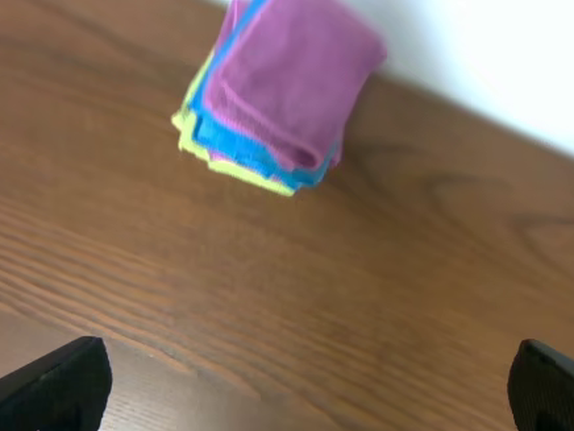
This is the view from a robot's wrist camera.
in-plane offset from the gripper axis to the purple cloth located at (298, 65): left: 0.6 centimetres, then up: 2.7 centimetres
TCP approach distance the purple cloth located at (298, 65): 27.1 centimetres
